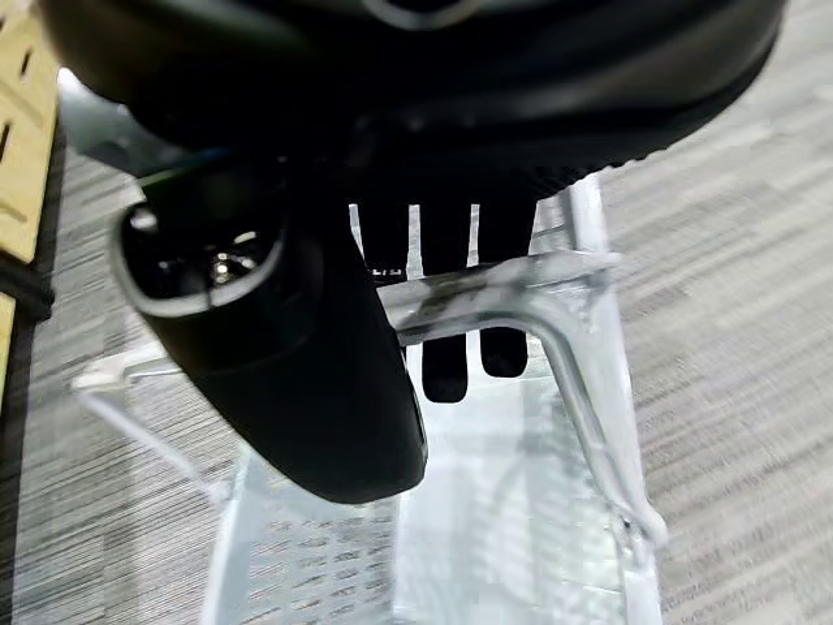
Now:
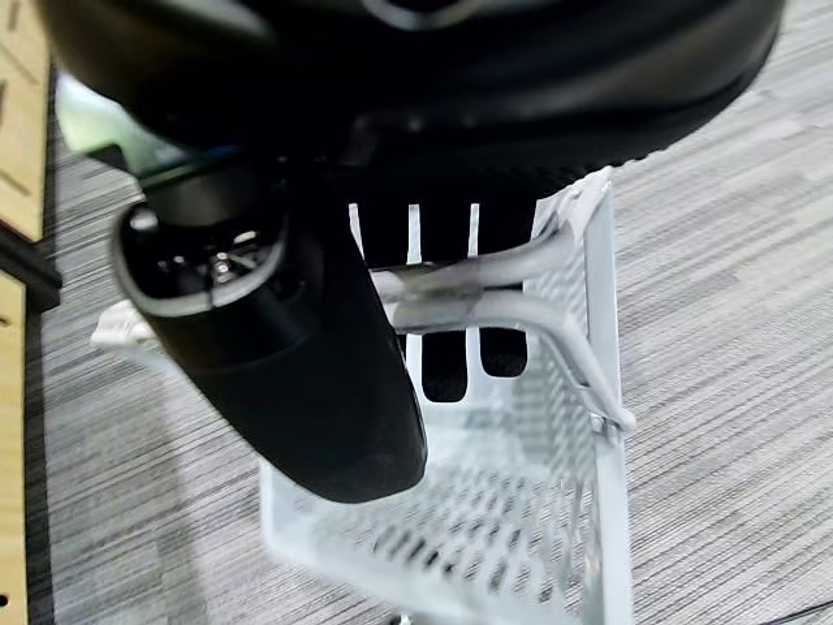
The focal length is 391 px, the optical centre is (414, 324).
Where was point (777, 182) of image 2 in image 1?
[728, 195]
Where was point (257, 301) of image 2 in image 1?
on the gripper
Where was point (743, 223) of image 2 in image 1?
[686, 238]
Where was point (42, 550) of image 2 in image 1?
[7, 538]
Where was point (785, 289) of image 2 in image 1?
[721, 306]
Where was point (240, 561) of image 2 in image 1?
[171, 559]
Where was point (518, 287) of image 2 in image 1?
on the gripper
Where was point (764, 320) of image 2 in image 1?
[694, 338]
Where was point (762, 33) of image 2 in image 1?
on the gripper
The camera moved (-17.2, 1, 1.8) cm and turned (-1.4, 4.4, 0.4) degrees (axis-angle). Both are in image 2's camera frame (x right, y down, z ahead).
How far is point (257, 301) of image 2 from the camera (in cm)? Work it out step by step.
In image 1: it moves with the camera, so can't triangulate
Depth ≈ 5.1 cm
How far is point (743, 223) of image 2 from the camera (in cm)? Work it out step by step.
In image 1: (686, 238)
Lens distortion: small
Without the rotation = (686, 238) rotated by (1.4, -4.4, -0.4) degrees = (644, 231)
Disparity in x = 644 − 743 = -99 px
Pixels from centre = 644 − 414 = 230 px
Depth = (focal length × move right − pixels from centre × move ahead) / disparity = (391 × (-17.2) − 230 × 1.8) / (-99) = (-6725.2 − 414) / (-99) = -7139.2 / (-99) = 72.1 cm
